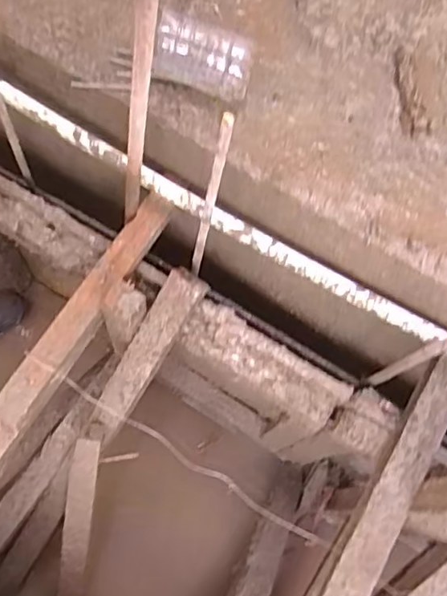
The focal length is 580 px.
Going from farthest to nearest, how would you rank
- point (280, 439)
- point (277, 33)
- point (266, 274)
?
point (280, 439), point (266, 274), point (277, 33)

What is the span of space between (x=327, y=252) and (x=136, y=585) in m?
0.765

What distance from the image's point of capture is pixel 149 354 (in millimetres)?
798

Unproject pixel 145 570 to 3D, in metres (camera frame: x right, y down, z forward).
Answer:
(-0.152, 0.533, 1.120)

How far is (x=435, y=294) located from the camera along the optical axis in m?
0.725

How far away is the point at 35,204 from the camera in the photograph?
0.830 m

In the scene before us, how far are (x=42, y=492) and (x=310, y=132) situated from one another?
67.6 centimetres

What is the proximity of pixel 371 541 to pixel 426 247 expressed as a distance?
355 millimetres

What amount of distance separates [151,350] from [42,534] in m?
0.397

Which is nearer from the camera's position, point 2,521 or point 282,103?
point 282,103

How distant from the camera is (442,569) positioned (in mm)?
708

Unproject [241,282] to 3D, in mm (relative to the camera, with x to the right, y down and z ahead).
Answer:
(29, -25, 976)

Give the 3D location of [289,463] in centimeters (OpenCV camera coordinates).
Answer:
(12.7, 31.9, 112.1)

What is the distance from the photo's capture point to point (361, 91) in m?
0.790

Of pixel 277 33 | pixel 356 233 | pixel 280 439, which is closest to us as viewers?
pixel 356 233

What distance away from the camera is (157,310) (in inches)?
30.83

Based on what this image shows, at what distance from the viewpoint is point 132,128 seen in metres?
0.606

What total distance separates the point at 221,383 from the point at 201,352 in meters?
0.325

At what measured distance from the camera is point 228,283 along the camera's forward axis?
0.994m

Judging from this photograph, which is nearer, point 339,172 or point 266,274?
point 339,172

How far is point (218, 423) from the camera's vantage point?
1.127 metres

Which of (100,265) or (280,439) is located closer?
(100,265)

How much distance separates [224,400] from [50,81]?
64.2cm
